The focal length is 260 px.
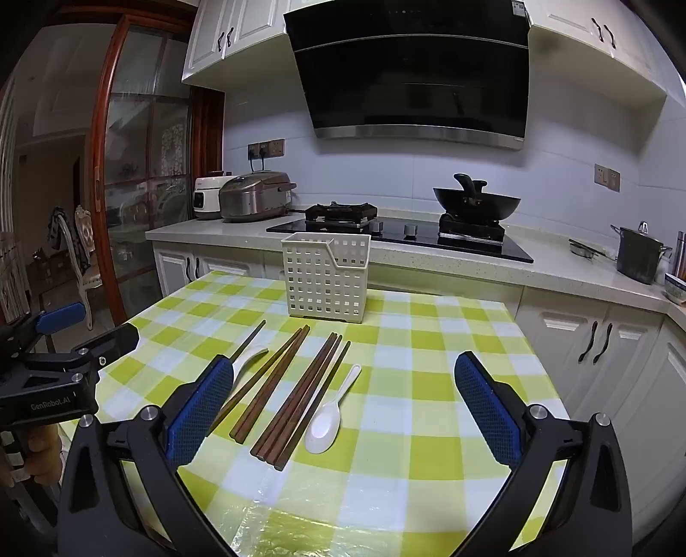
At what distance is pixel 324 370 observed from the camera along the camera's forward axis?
353 millimetres

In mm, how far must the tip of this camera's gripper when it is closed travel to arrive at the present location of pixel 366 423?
186

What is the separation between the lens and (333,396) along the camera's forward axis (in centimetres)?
30.7

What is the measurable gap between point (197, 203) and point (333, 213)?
2.590 feet

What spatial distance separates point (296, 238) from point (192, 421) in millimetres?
451

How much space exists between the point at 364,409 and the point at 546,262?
0.640m

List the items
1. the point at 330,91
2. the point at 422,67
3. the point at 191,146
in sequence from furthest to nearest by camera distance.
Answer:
the point at 191,146
the point at 330,91
the point at 422,67

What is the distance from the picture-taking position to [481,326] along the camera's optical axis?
1.517 ft

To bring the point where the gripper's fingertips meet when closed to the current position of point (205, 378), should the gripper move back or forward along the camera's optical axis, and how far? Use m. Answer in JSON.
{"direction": "back", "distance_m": 0.048}

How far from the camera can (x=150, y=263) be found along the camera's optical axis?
1247mm

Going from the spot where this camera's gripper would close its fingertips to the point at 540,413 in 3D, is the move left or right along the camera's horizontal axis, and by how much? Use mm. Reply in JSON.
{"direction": "right", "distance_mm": 61}

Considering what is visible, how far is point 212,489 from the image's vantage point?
17.0 centimetres

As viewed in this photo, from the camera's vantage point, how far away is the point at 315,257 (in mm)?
443

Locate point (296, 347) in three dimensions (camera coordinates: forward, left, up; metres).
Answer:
(0.403, 0.077, -0.100)

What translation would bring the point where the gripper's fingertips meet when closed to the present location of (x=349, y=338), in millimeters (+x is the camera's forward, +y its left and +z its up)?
(304, -7, -55)

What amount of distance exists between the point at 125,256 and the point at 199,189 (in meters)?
0.564

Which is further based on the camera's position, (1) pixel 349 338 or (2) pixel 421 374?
(1) pixel 349 338

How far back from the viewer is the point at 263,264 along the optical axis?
2.644ft

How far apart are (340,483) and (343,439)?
0.185 ft

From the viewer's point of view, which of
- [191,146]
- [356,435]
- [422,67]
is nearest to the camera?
[356,435]

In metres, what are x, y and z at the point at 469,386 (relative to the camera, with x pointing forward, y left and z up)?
(0.092, -0.050, -0.041)

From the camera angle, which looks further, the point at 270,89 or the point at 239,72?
the point at 270,89

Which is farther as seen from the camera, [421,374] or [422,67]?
[422,67]

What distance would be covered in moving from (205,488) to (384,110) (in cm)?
118.0

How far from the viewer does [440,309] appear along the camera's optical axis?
1.740ft

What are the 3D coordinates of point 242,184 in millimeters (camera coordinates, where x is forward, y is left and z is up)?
(978, 424, 406)

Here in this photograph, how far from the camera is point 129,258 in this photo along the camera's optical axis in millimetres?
1092
